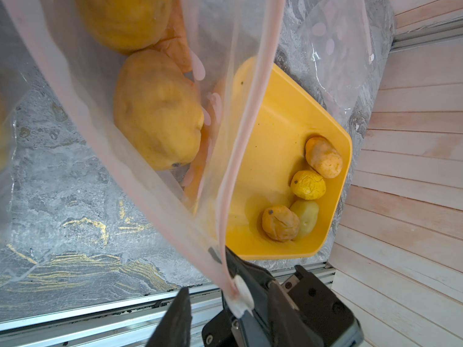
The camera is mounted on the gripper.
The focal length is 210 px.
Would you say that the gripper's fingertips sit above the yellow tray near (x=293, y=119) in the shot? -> no
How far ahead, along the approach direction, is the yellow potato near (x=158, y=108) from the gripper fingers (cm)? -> 9.5
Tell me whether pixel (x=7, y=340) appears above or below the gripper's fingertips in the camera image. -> below
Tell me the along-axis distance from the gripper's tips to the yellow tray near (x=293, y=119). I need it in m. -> 0.329
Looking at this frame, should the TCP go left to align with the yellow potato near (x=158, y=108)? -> yes
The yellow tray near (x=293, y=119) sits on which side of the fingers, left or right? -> right
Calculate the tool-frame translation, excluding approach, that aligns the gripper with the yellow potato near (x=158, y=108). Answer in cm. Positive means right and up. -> [-5.3, 6.1]
